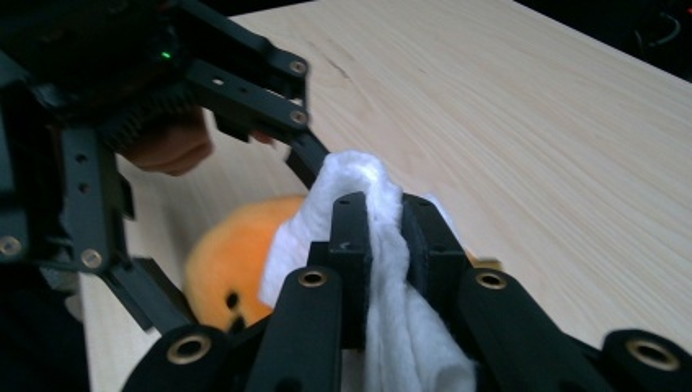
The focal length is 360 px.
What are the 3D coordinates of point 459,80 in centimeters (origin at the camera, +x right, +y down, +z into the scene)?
(12.2, -12.3, 38.0)

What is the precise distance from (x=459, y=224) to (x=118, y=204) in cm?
20.8

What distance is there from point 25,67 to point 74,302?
262 millimetres

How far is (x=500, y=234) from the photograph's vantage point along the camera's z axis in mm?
250

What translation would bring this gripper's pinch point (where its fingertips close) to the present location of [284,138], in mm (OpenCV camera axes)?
(-34, -30, 33)

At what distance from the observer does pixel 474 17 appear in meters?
0.491

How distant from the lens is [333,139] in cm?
31.0

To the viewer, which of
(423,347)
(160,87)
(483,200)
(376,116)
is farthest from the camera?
(376,116)

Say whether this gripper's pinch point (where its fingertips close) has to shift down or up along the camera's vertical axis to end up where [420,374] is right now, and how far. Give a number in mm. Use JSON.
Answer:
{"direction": "down", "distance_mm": 23}

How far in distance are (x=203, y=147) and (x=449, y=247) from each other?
15.1 cm

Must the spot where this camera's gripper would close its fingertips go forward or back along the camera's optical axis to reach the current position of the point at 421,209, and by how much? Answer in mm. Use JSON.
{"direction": "back", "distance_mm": 22}

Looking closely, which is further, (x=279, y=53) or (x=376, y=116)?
(x=376, y=116)

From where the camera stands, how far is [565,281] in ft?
0.746

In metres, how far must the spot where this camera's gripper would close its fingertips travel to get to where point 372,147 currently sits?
0.198

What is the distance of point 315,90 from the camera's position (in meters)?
0.357

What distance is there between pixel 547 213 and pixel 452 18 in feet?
1.110

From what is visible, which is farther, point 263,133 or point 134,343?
point 134,343

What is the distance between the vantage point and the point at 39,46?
0.332 feet

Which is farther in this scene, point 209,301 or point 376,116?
point 376,116

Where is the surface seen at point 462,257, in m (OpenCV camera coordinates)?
(0.024, 0.013, 0.073)

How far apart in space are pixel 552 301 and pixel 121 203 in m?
0.236

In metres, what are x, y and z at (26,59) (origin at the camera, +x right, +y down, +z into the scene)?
(-0.093, -0.040, 0.103)

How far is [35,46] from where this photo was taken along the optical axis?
0.101 metres

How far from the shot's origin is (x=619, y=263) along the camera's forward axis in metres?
0.237

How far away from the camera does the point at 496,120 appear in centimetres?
33.8

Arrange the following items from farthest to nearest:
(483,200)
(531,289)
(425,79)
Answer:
(425,79) > (483,200) > (531,289)

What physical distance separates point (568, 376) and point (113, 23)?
0.457 ft
